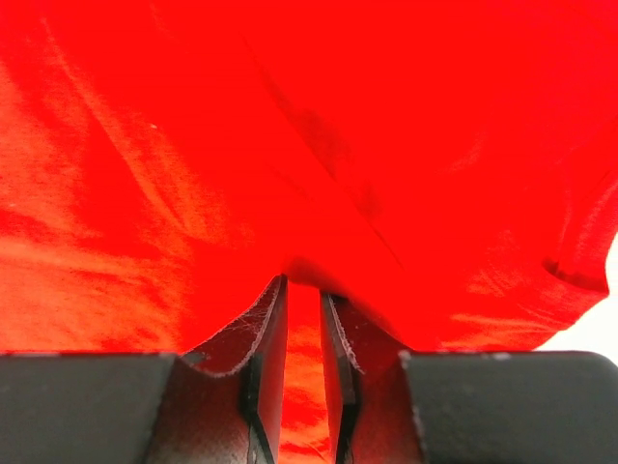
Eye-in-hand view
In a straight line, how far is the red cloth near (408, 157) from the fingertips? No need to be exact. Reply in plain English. 0.06 metres.
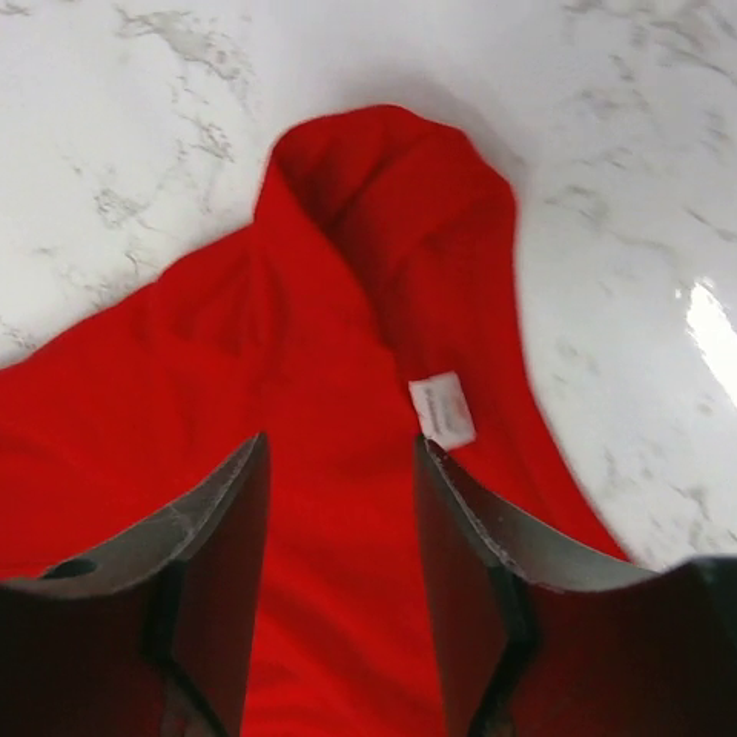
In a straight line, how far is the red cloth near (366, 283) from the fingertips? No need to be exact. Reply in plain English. 0.09 metres.
